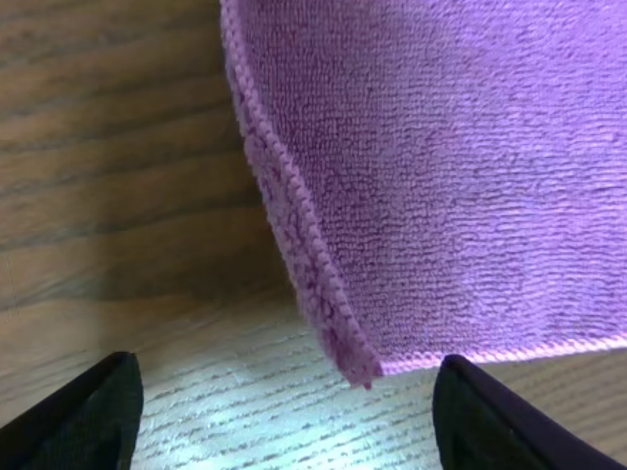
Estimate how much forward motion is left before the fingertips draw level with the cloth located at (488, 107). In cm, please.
5.2 cm

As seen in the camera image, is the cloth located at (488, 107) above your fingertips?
yes

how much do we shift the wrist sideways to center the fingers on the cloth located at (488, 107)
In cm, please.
right by 5.5 cm

